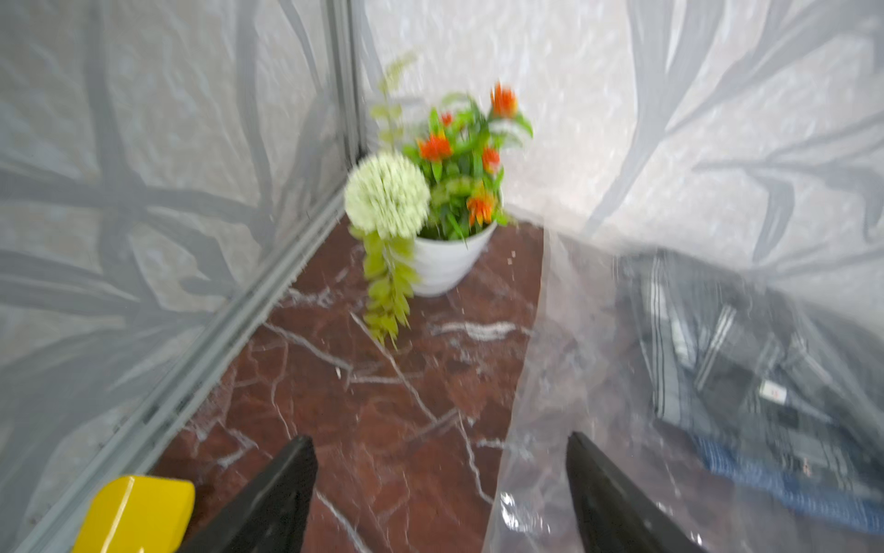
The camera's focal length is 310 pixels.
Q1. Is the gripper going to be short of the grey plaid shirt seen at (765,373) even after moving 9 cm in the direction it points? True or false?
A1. true

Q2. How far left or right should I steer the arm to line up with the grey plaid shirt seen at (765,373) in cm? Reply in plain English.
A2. Lining my fingers up with the grey plaid shirt seen at (765,373) takes a sideways move of 34.4 cm to the right.

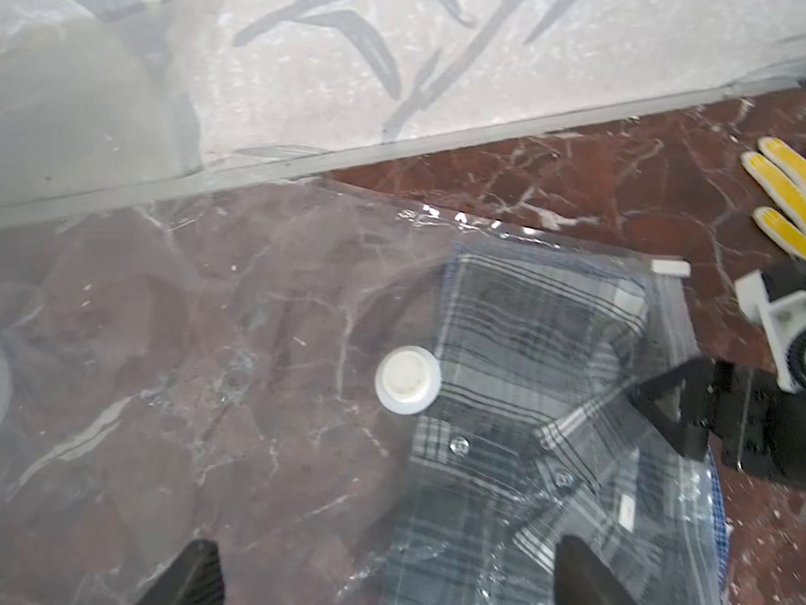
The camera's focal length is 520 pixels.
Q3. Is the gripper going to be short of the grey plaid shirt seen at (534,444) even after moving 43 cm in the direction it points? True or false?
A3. false

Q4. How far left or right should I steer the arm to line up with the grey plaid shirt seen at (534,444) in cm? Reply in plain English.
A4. Lining my fingers up with the grey plaid shirt seen at (534,444) takes a sideways move of 12.2 cm to the right.

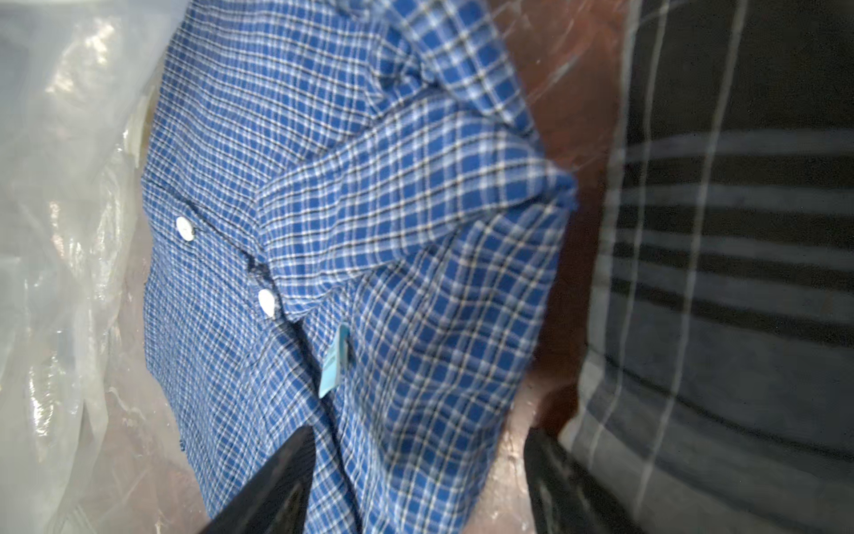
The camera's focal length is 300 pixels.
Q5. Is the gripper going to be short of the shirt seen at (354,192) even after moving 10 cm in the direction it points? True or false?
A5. false

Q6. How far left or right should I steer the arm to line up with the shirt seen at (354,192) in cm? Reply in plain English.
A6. Lining my fingers up with the shirt seen at (354,192) takes a sideways move of 2.4 cm to the left.

